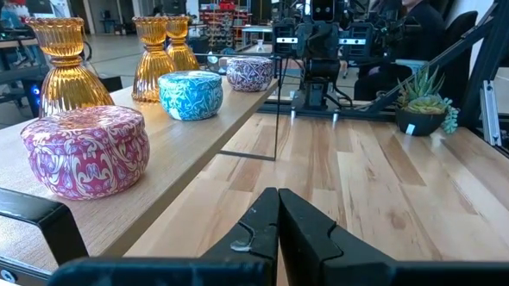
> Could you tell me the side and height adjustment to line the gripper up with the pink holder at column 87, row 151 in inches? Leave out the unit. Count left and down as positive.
[+4, +0]
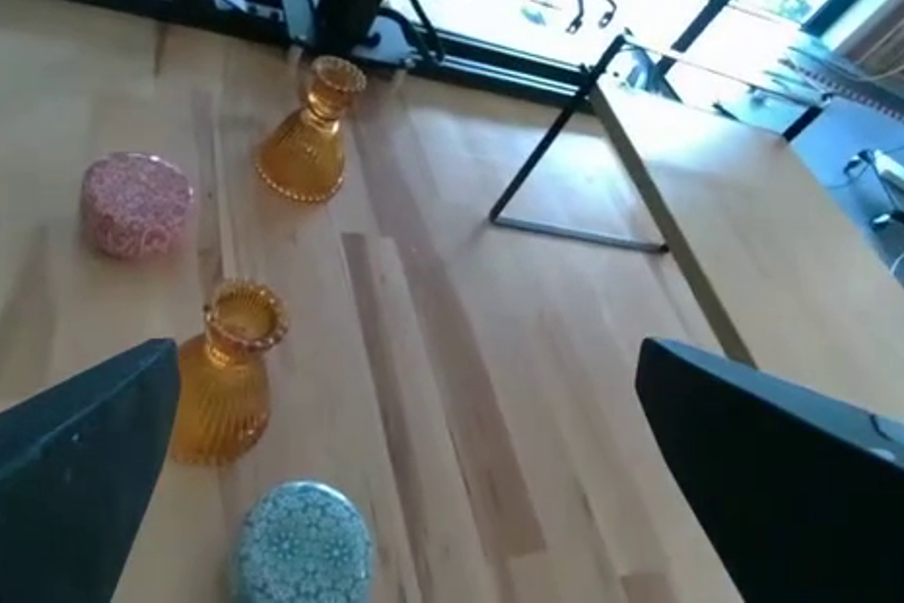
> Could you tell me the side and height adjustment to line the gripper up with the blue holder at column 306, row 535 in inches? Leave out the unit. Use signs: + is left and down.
[+1, +6]
